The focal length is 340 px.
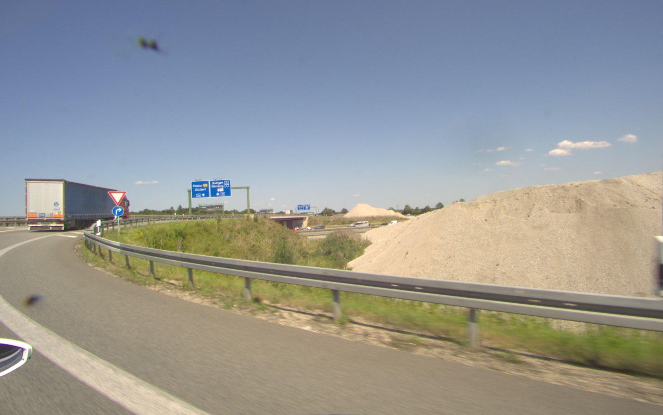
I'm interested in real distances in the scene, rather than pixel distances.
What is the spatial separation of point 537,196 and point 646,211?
273 inches

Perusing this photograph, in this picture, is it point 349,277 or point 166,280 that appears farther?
point 349,277

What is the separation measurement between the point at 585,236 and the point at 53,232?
37.5 m

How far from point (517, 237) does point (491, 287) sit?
17.3ft

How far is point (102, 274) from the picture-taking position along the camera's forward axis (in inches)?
349

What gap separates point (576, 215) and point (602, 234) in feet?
8.51

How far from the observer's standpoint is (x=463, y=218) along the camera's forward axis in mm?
31844

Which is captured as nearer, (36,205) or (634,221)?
(634,221)

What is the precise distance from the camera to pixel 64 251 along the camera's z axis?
14.0 meters

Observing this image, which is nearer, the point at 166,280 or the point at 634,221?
the point at 166,280

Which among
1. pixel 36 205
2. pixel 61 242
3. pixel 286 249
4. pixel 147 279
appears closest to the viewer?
pixel 147 279

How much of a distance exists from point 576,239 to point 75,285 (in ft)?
91.8

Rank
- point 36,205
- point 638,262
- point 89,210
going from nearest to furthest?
1. point 638,262
2. point 36,205
3. point 89,210

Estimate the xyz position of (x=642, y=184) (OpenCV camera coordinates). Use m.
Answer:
(24.66, -2.25, 26.94)

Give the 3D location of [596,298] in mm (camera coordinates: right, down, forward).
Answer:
(15432, 4768, 19794)

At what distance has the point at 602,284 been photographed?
20399 millimetres

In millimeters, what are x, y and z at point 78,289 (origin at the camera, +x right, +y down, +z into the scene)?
(-5218, 1504, 6993)

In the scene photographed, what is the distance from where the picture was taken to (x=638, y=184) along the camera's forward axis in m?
27.0

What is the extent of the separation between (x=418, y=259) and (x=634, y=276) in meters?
14.6

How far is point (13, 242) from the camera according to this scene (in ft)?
55.7

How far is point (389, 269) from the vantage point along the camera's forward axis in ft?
105

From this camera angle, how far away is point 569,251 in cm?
2312

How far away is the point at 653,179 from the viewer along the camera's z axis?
27.9 m
